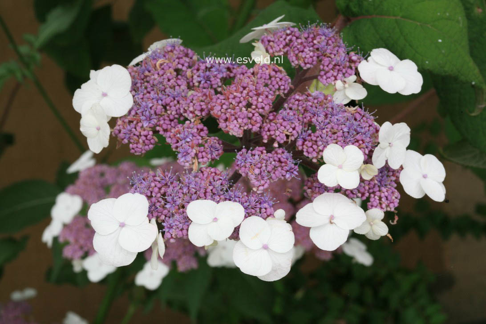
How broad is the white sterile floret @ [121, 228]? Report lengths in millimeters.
roughly 29 mm
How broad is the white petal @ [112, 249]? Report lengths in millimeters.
roughly 19 mm
